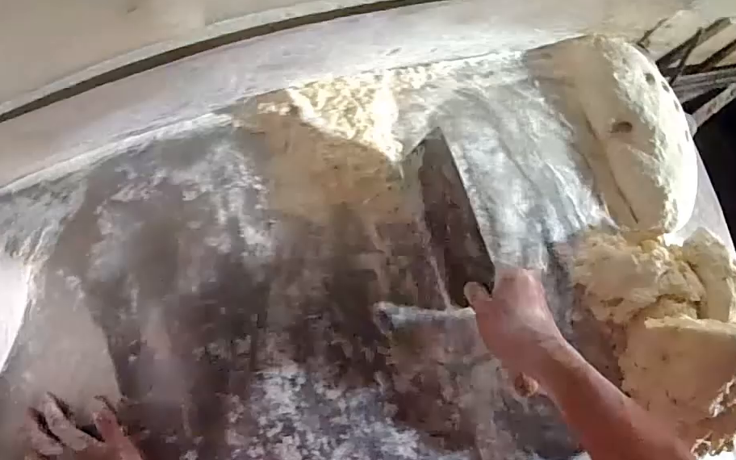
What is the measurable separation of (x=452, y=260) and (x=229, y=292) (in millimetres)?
245

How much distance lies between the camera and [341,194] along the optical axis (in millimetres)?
562

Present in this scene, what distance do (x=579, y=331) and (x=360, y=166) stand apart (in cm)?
35.8

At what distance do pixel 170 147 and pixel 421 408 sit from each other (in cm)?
41.8

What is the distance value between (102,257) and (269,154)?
0.741 ft

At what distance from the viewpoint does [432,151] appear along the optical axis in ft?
1.734

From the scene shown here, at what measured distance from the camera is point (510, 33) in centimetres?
61.5

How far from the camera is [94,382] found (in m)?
0.465

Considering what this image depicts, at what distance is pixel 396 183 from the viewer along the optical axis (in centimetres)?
58.9

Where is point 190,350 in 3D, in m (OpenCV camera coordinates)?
(-0.191, 0.127, 0.497)

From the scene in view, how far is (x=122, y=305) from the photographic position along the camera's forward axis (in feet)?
1.617

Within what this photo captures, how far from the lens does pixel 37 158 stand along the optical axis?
1.601 feet

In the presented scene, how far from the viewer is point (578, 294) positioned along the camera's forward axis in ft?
1.956

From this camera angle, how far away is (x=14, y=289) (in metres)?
0.441

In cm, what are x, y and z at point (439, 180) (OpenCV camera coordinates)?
(7.7, -5.4, 53.2)

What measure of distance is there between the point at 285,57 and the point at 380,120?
0.171m

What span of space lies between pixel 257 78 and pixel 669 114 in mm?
580

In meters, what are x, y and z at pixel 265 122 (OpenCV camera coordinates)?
(-0.121, -0.128, 0.570)
